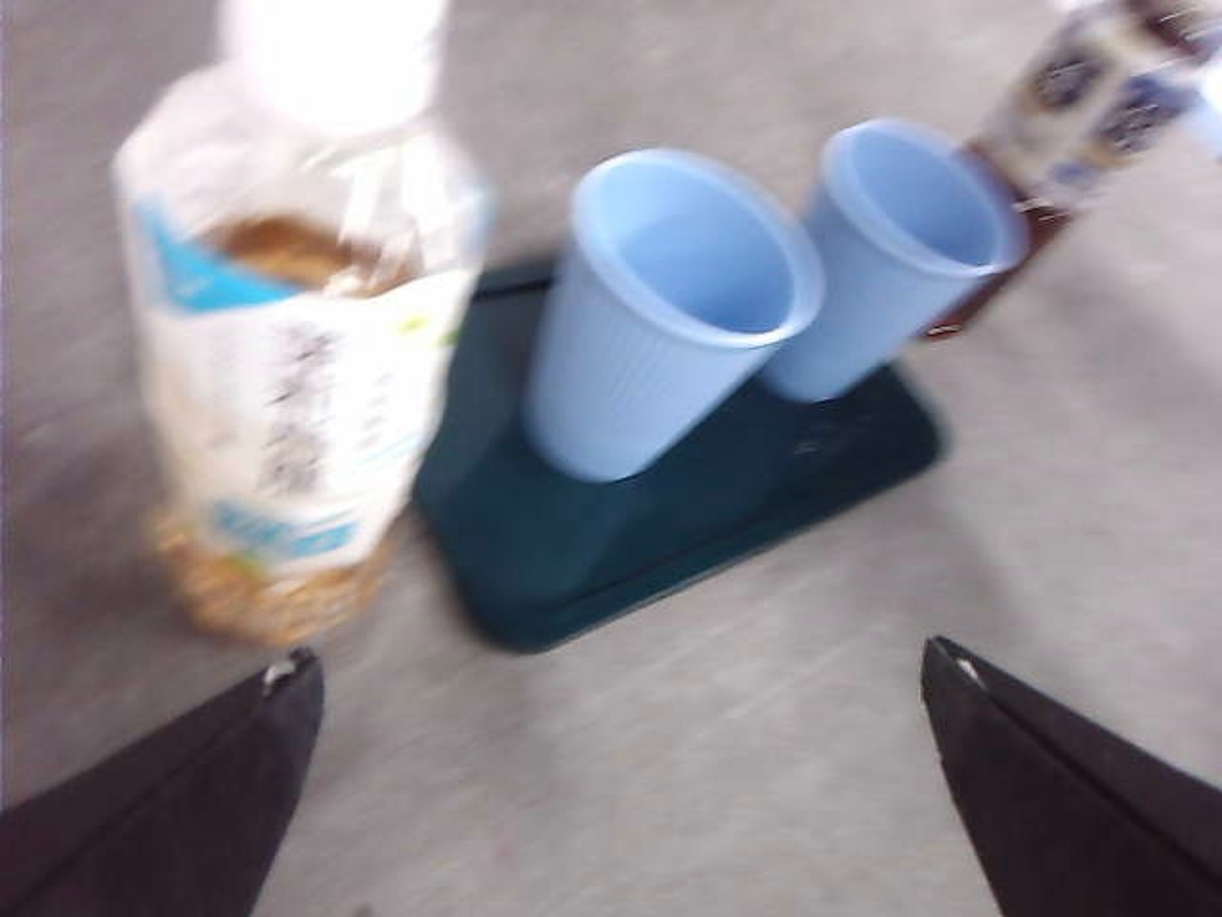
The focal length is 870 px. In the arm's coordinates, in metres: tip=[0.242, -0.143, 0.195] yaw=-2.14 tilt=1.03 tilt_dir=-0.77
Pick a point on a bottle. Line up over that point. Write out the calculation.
Bottle: at (1117, 75)
Spot straight below the gripper: (449, 903)
Error right in the image: about 0.219 m
Error up in the image: about 0.292 m
Image right, in the arm's axes = (cos(yaw), sin(yaw)) = (cos(-2.14), sin(-2.14)) = (-0.539, -0.842)
Image up, in the arm's axes = (-sin(yaw), cos(yaw)) = (0.842, -0.539)
Move = error right * image right + error up * image up = 0.219 * (-0.539, -0.842) + 0.292 * (0.842, -0.539) = (0.128, -0.342) m
Goal = tip + move = (0.242, -0.143) + (0.128, -0.342) = (0.370, -0.485) m
Distance to move = sqrt(0.128^2 + (-0.342)^2) = 0.365 m
Lined up before the move (within 0.02 m)? 0.365 >= 0.02, so no
